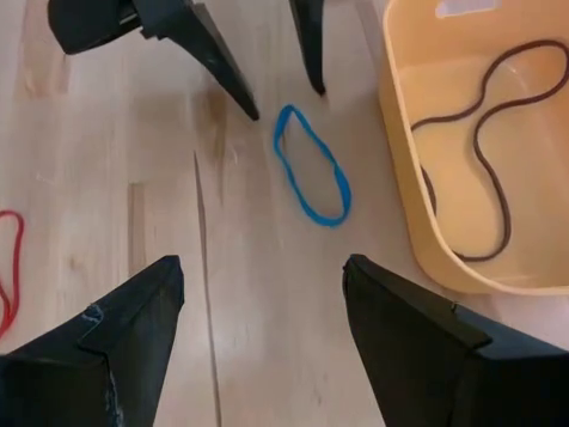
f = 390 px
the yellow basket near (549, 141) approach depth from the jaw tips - 10.8 centimeters
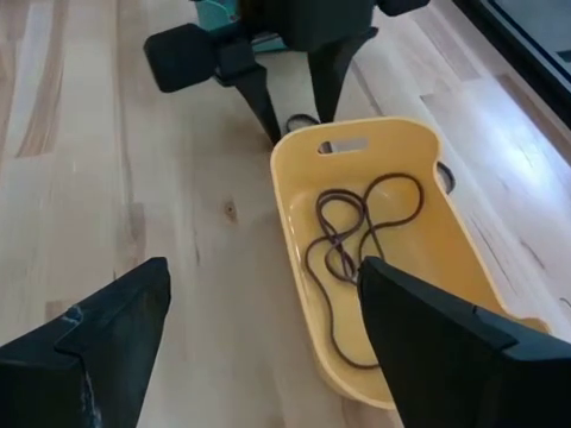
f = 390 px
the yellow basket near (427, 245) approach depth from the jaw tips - 12.1 centimeters
